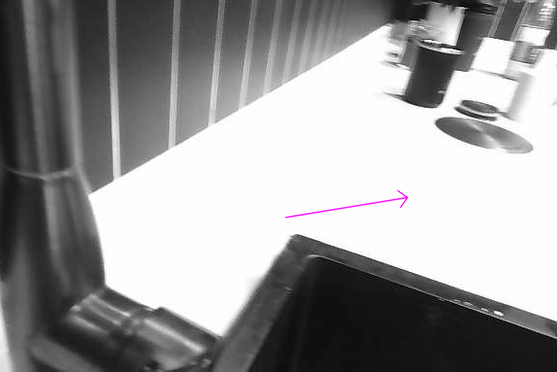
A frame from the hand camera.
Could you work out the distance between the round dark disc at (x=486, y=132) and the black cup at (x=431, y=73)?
15.3 centimeters
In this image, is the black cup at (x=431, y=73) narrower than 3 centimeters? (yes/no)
no
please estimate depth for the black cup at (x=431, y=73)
82.3 centimeters
